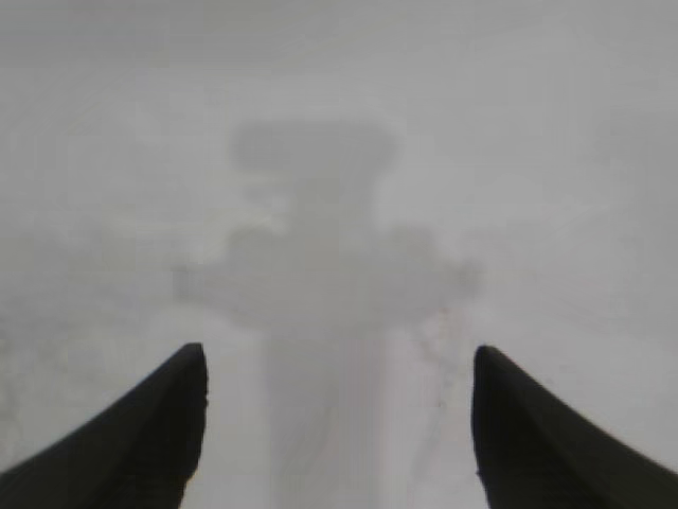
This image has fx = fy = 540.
Is distance camera to point (206,32) smaller than 10 centimetres?

No.

Tell me the distance from the viewpoint to point (259,173). Use cm. Write numbers in words.

Thirty-two centimetres.

What's the depth of point (306,302) in this frame (cm)? Write numbers in words.

Thirty-three centimetres.

Could you work out the distance between point (306,302) and point (206,32) (cm)? Write numbers in words.

Seventeen centimetres.

